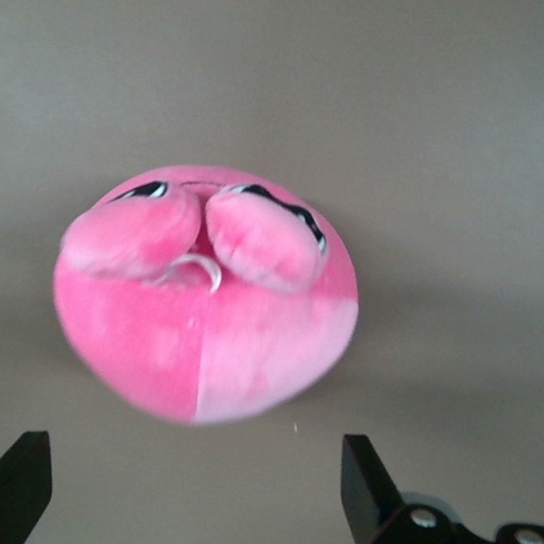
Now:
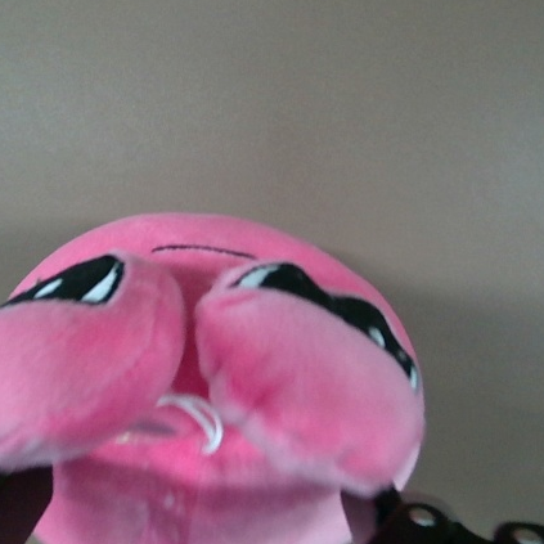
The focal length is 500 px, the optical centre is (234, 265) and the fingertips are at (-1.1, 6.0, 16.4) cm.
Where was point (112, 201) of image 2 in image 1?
[139, 164]
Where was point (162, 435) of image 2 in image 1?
[186, 285]
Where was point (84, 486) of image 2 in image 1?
[140, 322]
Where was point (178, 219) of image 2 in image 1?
[191, 168]
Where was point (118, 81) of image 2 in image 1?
[143, 74]
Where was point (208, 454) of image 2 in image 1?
[213, 293]
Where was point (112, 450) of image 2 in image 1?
[158, 296]
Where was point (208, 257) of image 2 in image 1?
[212, 188]
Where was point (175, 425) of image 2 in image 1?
[194, 278]
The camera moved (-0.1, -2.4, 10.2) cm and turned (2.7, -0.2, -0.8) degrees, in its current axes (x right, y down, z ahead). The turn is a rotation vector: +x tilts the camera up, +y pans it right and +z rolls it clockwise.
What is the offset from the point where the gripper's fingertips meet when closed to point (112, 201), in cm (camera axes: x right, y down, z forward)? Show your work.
Same point in image 1: (139, 164)
Lens distortion: small
With the camera's turn undone = (139, 164) rotated by (-2.7, 0.2, 0.8) degrees = (143, 187)
Disparity in x = 143 − 112 = 31 px
Pixels from centre = 143 − 234 = -91 px
Depth = (focal length × move right − pixels from centre × move ahead) / disparity = (500 × (-0.1) − (-91) × 10.2) / 31 = (-50 − (-928.2)) / 31 = 878.2 / 31 = 28.3 cm
Right of the camera = (x − centre x) × depth / focal length = (112 − 234) × 28.3 / 500 = -6.9 cm
Down from the camera = (y − centre y) × depth / focal length = (201 − 265) × 28.3 / 500 = -3.6 cm
From the fingertips = (right, down, depth) − fingertips = (-6.9, -3.6, 28.3) − (-1.1, 6.0, 16.4) = (-5.8, -9.6, 11.9) cm
If I closed now, would that point be between the fingertips? no
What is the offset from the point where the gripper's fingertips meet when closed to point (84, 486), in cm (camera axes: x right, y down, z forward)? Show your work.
Same point in image 1: (140, 322)
Lens distortion: small
With the camera's turn undone = (140, 322) rotated by (-2.7, 0.2, 0.8) degrees = (140, 345)
Disparity in y = 345 − 486 = -141 px
Pixels from centre = 345 − 265 = 80 px
Depth = (focal length × move down − pixels from centre × move ahead) / disparity = (500 × (-2.4) − 80 × 10.2) / (-141) = (-1200 − 816) / (-141) = -2016 / (-141) = 14.3 cm
Right of the camera = (x − centre x) × depth / focal length = (84 − 234) × 14.3 / 500 = -4.3 cm
Down from the camera = (y − centre y) × depth / focal length = (486 − 265) × 14.3 / 500 = 6.3 cm
From the fingertips = (right, down, depth) − fingertips = (-4.3, 6.3, 14.3) − (-1.1, 6.0, 16.4) = (-3.2, 0.3, -2.1) cm
If I closed now, would that point be between the fingertips? maybe
